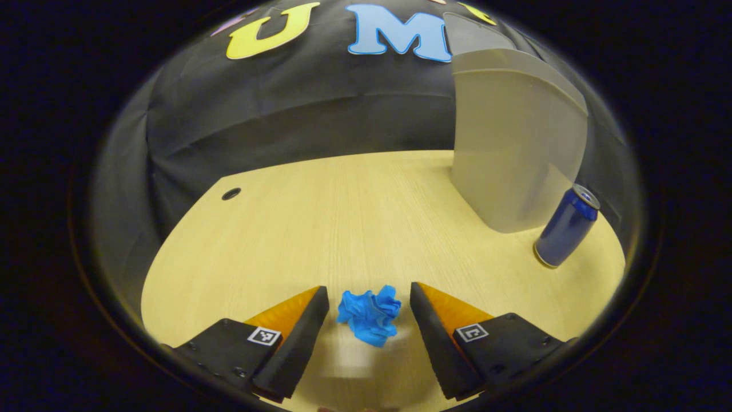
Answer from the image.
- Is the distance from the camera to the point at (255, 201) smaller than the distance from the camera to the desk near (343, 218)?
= No
